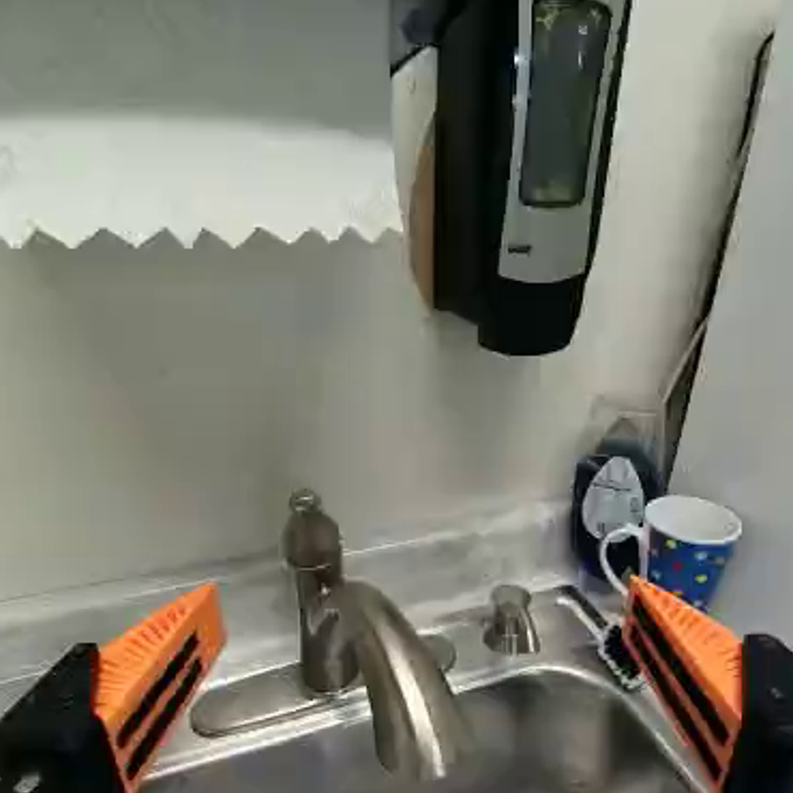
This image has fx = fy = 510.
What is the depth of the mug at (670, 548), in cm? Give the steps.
Real span ≈ 12.4 cm
Endpoints: (605, 536), (728, 559)
Apparent span = √((728 - 605)² + (559 - 536)²) = 125 px
Distance = focal length · real span / apparent span = 510 · 12.4 / 125 = 50.6 cm
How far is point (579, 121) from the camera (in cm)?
36.2
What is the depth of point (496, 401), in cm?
55.5
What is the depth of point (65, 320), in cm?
39.5
